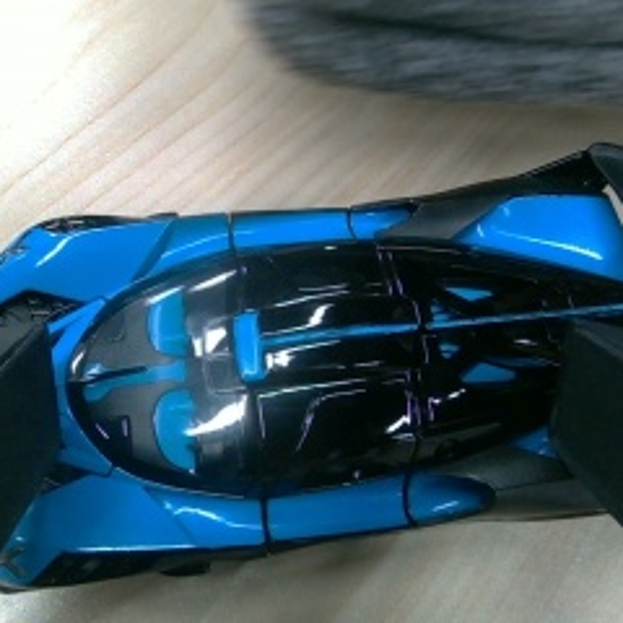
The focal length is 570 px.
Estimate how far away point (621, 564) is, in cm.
11.7
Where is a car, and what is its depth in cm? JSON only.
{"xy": [307, 354], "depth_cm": 9.4}
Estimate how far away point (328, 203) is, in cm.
14.6
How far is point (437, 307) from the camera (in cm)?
9.9
